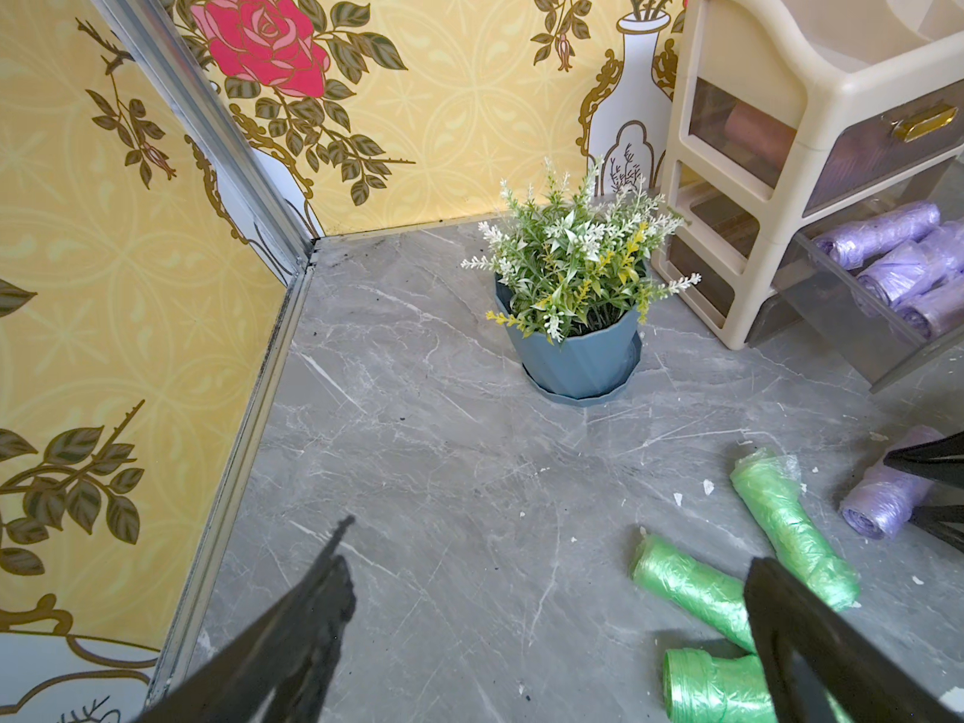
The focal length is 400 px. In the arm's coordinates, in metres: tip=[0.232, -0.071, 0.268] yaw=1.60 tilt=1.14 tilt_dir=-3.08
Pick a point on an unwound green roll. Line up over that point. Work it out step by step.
Unwound green roll: pixel (689, 583)
Where the gripper would land: (568, 654)
Offset right in the picture ≈ 0.091 m
Offset up in the picture ≈ 0.036 m
Picture right, in the arm's axes = (cos(yaw), sin(yaw)) = (cos(1.60), sin(1.60)) = (-0.029, 1.000)
Picture up, in the arm's axes = (-sin(yaw), cos(yaw)) = (-1.000, -0.029)
Move = offset right × picture right + offset up × picture up = 0.091 × (-0.029, 1.000) + 0.036 × (-1.000, -0.029) = (-0.039, 0.090) m
New position = tip + move = (0.232, -0.071) + (-0.039, 0.090) = (0.193, 0.019) m
Length of the move = √((-0.039)² + 0.090²) = 0.098 m
Already lined up (within 0.02 m)? 0.098 ≥ 0.02, so no
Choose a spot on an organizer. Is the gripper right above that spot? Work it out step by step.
Organizer: pixel (829, 99)
Where the gripper would land: (568, 654)
Offset right in the picture ≈ 0.177 m
Offset up in the picture ≈ 0.245 m
Picture right, in the arm's axes = (cos(yaw), sin(yaw)) = (cos(1.60), sin(1.60)) = (-0.029, 1.000)
Picture up, in the arm's axes = (-sin(yaw), cos(yaw)) = (-1.000, -0.029)
Move = offset right × picture right + offset up × picture up = 0.177 × (-0.029, 1.000) + 0.245 × (-1.000, -0.029) = (-0.250, 0.170) m
New position = tip + move = (0.232, -0.071) + (-0.250, 0.170) = (-0.018, 0.099) m
Length of the move = √((-0.250)² + 0.170²) = 0.302 m
Lined up (within 0.02 m)? 0.302 ≥ 0.02, so no
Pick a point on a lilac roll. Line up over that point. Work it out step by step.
Lilac roll: pixel (878, 505)
Where the gripper would land: (568, 654)
Offset right in the picture ≈ 0.243 m
Offset up in the picture ≈ 0.082 m
Picture right, in the arm's axes = (cos(yaw), sin(yaw)) = (cos(1.60), sin(1.60)) = (-0.029, 1.000)
Picture up, in the arm's axes = (-sin(yaw), cos(yaw)) = (-1.000, -0.029)
Move = offset right × picture right + offset up × picture up = 0.243 × (-0.029, 1.000) + 0.082 × (-1.000, -0.029) = (-0.089, 0.241) m
New position = tip + move = (0.232, -0.071) + (-0.089, 0.241) = (0.143, 0.170) m
Length of the move = √((-0.089)² + 0.241²) = 0.257 m
Already lined up (within 0.02 m)? 0.257 ≥ 0.02, so no
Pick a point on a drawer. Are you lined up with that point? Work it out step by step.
Drawer: pixel (878, 342)
Where the gripper would land: (568, 654)
Offset right in the picture ≈ 0.236 m
Offset up in the picture ≈ 0.164 m
Picture right, in the arm's axes = (cos(yaw), sin(yaw)) = (cos(1.60), sin(1.60)) = (-0.029, 1.000)
Picture up, in the arm's axes = (-sin(yaw), cos(yaw)) = (-1.000, -0.029)
Move = offset right × picture right + offset up × picture up = 0.236 × (-0.029, 1.000) + 0.164 × (-1.000, -0.029) = (-0.171, 0.231) m
New position = tip + move = (0.232, -0.071) + (-0.171, 0.231) = (0.061, 0.160) m
Length of the move = √((-0.171)² + 0.231²) = 0.287 m
Lined up (within 0.02 m)? 0.287 ≥ 0.02, so no
